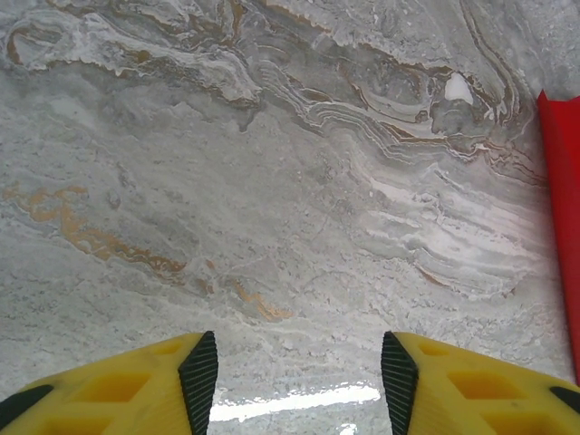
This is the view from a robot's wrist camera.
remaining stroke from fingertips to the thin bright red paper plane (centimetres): 16.1
